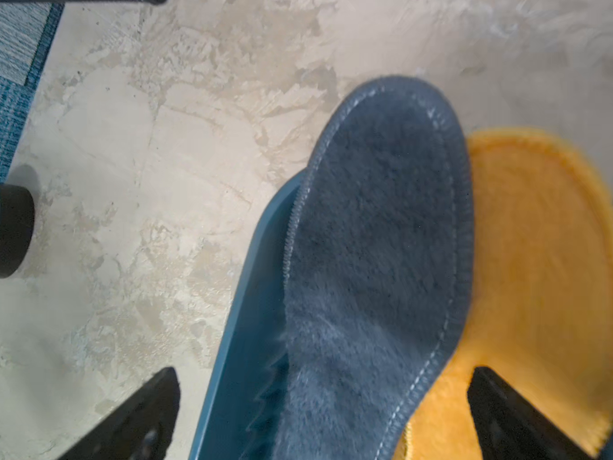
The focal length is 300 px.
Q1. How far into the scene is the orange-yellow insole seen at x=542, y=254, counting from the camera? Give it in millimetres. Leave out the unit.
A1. 95

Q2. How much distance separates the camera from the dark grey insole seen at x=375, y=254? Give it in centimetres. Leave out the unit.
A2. 12.2

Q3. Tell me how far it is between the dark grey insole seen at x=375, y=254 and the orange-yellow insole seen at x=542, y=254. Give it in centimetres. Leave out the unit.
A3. 5.7

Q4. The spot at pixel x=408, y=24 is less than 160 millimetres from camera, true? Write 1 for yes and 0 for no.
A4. 0

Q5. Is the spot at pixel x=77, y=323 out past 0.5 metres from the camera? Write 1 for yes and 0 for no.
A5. 0

